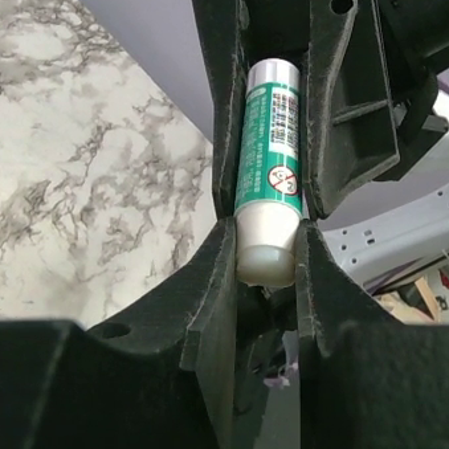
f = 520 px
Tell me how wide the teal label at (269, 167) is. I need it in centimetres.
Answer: 1.7
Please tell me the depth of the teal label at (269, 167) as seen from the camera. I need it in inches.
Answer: 5.7
